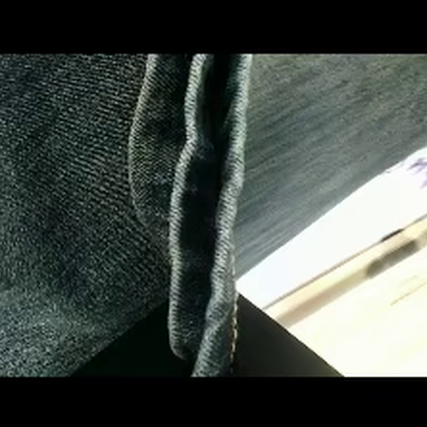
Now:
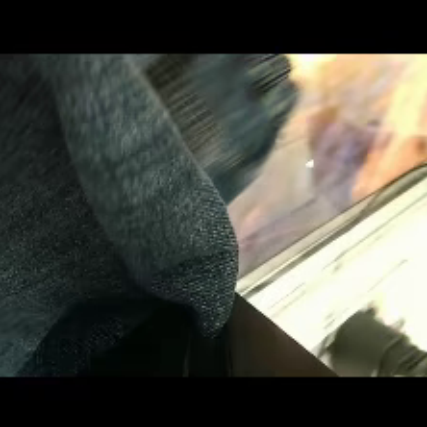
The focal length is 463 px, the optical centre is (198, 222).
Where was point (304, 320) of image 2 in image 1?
out of view
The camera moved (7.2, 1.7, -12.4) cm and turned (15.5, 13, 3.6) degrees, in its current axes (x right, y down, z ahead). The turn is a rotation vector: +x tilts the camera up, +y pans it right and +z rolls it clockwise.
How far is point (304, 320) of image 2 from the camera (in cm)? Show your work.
In image 1: out of view, so can't triangulate
Estimated depth ≈ 61.0 cm
